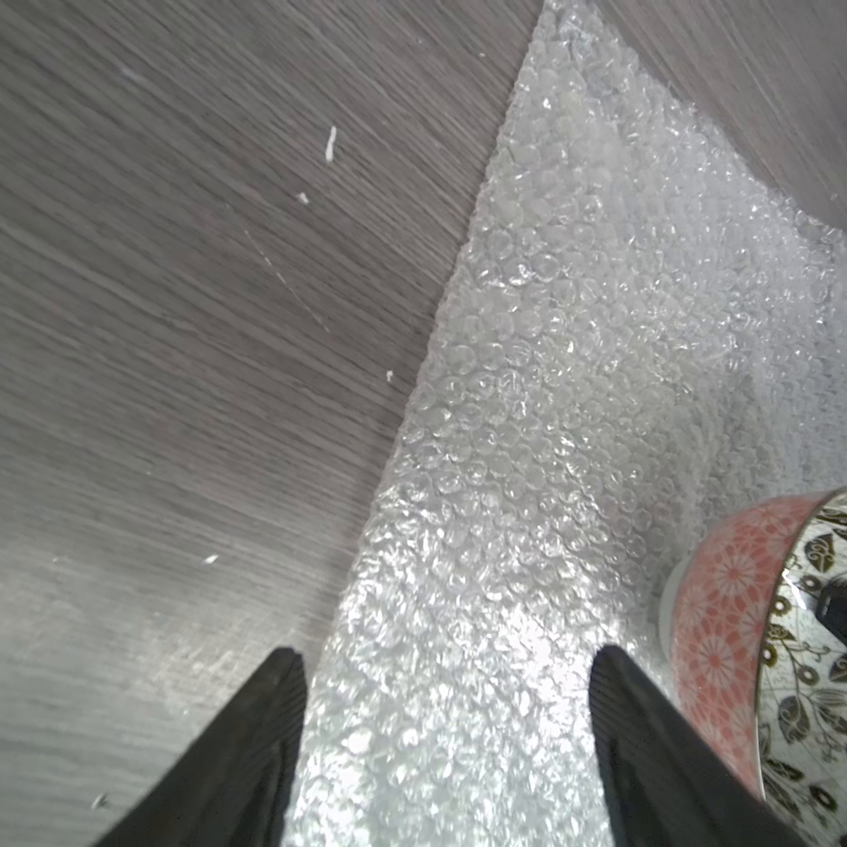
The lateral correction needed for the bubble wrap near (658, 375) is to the right.
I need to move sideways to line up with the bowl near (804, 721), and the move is 16.2 cm to the right.
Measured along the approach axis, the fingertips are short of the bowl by 6.5 cm.
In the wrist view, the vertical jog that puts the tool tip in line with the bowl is 12.0 cm down.
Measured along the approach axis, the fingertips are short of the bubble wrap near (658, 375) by 12.3 cm.
